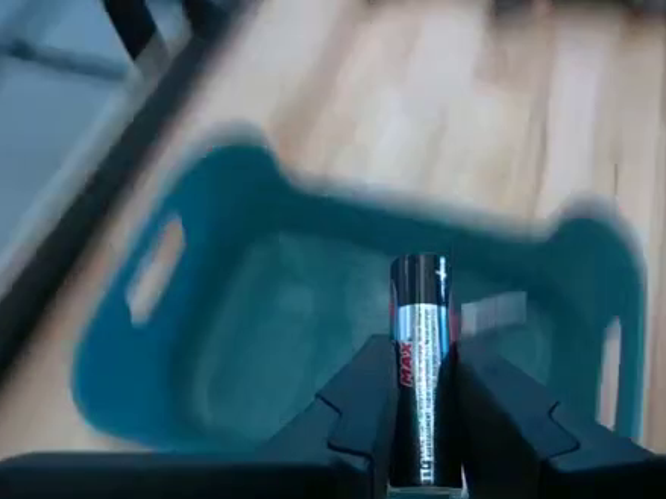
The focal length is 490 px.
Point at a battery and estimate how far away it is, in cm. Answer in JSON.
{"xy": [425, 464], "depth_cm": 8.6}
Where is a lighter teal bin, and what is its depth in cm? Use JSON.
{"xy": [196, 378], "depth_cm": 25.3}
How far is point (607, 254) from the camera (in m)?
0.203
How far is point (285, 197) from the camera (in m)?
0.256
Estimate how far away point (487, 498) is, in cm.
7.8
